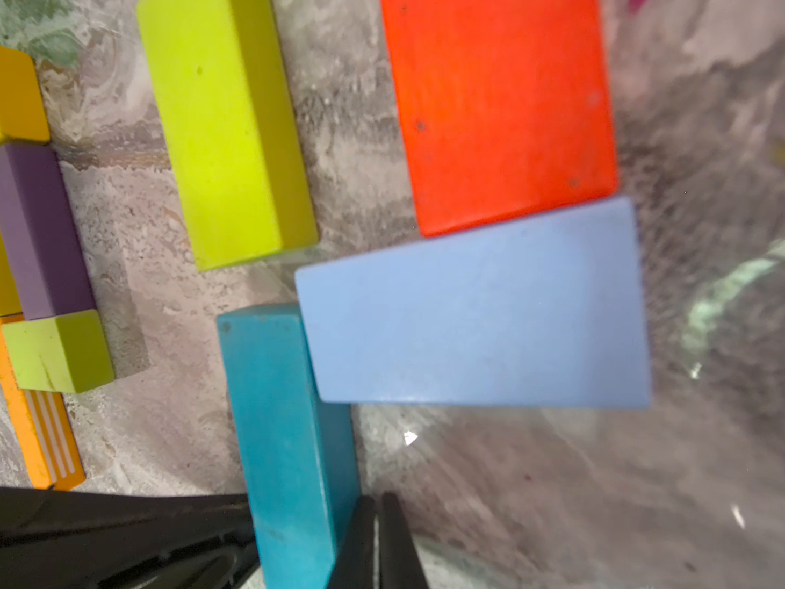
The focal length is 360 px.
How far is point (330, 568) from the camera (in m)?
0.091
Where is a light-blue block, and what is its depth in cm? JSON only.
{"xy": [499, 315], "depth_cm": 5.9}
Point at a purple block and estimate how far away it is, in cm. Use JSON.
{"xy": [19, 167], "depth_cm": 13.3}
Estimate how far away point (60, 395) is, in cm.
18.8
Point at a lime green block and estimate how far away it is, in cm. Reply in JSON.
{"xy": [209, 37], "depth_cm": 7.6}
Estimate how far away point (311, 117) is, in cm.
8.5
